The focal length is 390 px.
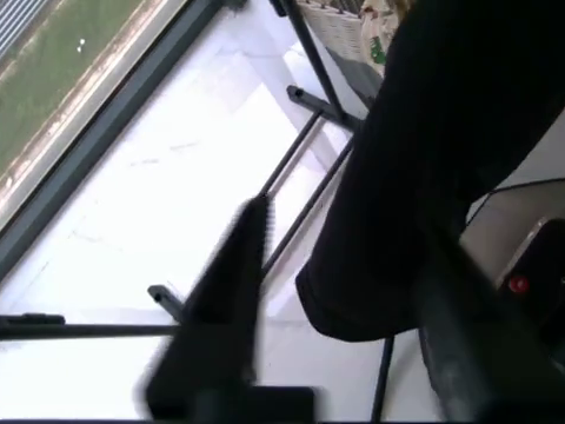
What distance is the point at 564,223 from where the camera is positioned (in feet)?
1.843

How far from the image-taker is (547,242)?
0.578 m

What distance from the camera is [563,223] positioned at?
56.2cm

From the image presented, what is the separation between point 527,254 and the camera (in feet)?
1.873

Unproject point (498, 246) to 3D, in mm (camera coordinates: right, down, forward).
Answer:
(342, 55, 589)

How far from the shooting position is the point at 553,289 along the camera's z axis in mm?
596

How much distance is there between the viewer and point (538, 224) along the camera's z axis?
0.573 metres

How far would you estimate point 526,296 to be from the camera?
1.918 feet

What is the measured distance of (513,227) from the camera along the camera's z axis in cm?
58.8

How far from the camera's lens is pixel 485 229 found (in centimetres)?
60.7

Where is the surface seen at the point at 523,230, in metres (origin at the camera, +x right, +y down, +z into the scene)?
(0.378, 0.029, 0.581)
